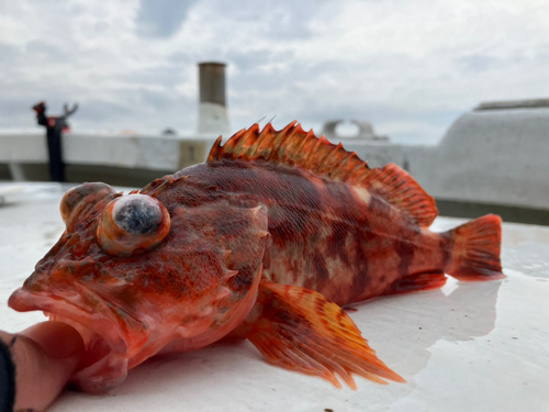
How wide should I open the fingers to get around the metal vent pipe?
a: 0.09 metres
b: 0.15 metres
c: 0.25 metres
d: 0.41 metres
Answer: a
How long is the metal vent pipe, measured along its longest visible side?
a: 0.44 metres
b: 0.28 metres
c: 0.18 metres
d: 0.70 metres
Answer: b
